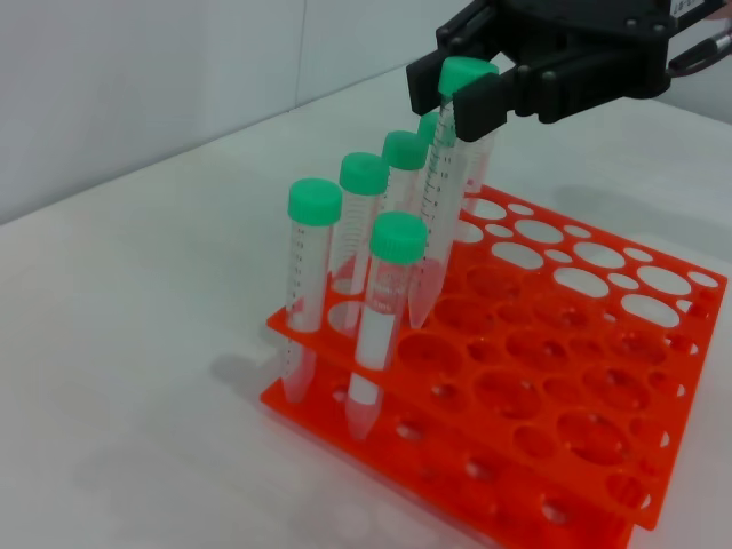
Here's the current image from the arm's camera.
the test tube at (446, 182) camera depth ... 284 mm.
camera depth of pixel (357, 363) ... 285 mm.
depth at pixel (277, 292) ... 405 mm.
